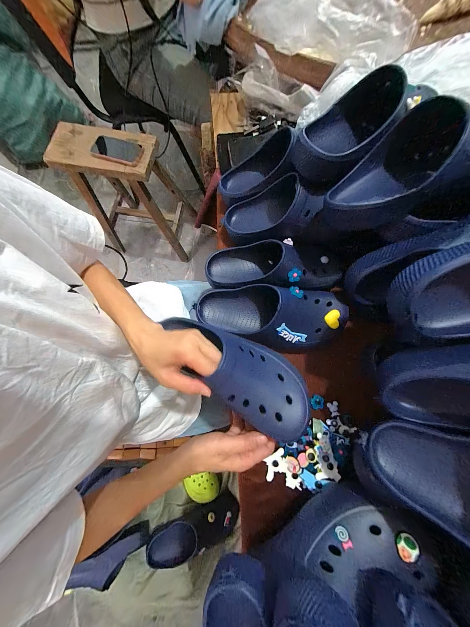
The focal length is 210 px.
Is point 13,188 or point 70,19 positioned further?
point 70,19

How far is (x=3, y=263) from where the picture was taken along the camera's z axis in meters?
0.19

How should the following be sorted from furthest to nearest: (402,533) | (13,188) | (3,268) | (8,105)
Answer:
1. (8,105)
2. (402,533)
3. (13,188)
4. (3,268)

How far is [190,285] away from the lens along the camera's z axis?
1.844 feet

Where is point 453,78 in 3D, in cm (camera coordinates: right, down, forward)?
(34.5, -37.1, 32.5)

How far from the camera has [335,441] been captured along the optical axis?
1.212 ft

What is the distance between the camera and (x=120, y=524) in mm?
279

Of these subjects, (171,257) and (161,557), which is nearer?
(161,557)

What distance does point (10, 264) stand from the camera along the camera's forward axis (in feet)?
0.63

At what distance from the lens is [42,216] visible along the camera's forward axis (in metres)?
0.25

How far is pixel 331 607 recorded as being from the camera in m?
0.23

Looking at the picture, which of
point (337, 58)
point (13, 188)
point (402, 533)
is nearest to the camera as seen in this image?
point (13, 188)

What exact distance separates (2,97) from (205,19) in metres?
1.41

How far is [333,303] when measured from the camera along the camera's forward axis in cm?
37.4

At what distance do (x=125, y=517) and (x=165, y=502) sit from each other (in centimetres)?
68.4

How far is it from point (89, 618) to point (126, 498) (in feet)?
4.11

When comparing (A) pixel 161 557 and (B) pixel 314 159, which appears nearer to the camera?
(B) pixel 314 159

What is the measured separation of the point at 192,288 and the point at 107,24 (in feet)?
2.99

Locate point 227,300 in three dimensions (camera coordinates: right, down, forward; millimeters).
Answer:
(-16, -26, 408)

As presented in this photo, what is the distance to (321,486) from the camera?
13.62 inches

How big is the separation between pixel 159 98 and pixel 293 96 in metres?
0.64

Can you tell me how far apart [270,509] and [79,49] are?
2.97 meters

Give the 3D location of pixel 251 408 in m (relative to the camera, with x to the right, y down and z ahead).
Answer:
(0.021, 0.120, 0.261)
